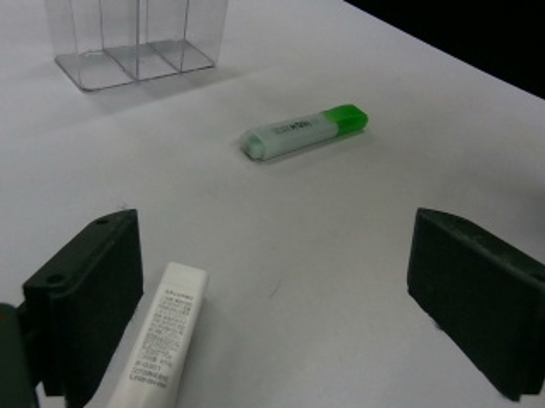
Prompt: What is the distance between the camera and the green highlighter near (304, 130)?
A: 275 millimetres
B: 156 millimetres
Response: A: 275 millimetres

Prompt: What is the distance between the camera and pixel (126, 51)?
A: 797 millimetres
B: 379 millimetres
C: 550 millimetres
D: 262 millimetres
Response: D: 262 millimetres

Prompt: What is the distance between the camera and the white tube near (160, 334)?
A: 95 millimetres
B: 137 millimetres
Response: B: 137 millimetres

